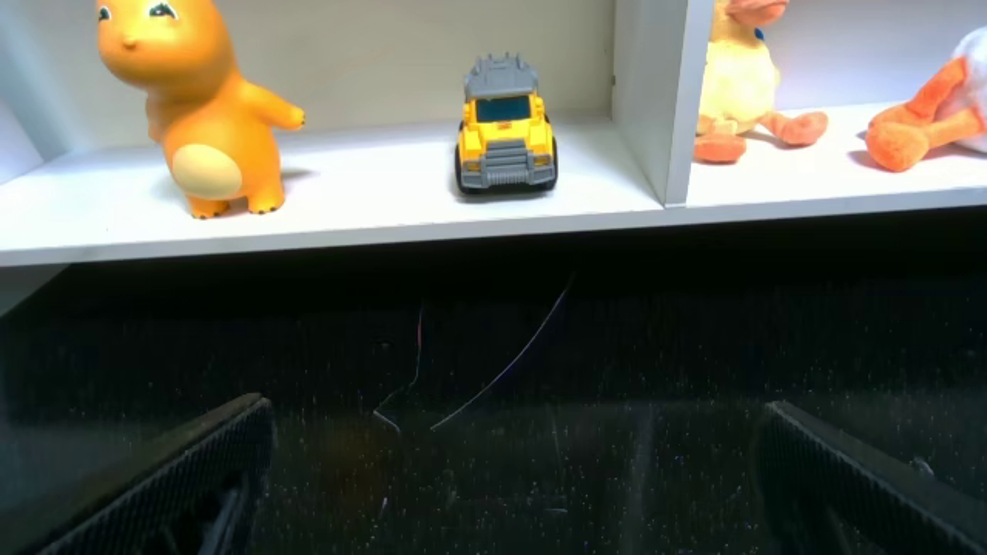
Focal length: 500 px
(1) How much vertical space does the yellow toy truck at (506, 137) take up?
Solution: 6.7 cm.
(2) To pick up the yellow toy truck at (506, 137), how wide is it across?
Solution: 5.4 cm.
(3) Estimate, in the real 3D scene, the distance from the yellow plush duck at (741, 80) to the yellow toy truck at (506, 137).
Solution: 16.3 cm.
